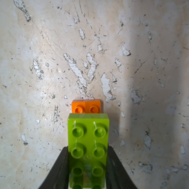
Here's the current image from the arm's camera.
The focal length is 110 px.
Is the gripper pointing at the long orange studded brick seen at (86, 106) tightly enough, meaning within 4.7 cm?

Yes.

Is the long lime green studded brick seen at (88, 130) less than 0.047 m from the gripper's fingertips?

Yes.

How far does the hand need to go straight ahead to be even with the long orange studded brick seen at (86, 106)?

33 mm.

